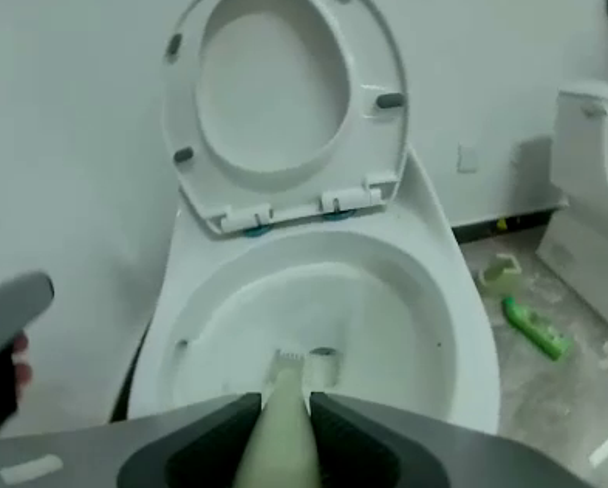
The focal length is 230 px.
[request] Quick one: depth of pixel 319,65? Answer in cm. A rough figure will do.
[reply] 30cm, roughly.
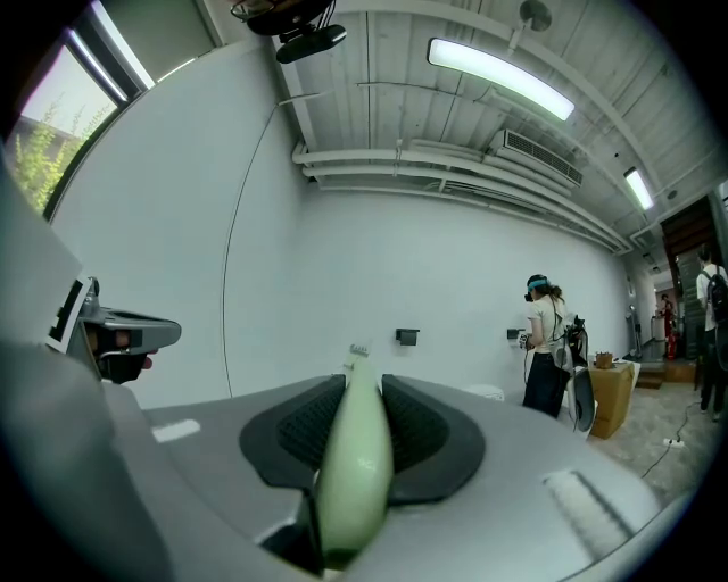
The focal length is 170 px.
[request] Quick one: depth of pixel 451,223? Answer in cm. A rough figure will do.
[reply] 158cm, roughly.
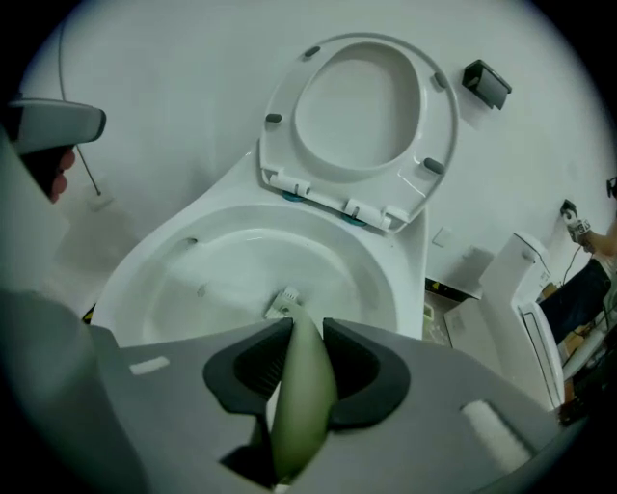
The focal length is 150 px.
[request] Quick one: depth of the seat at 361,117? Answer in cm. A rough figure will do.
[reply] 21cm, roughly.
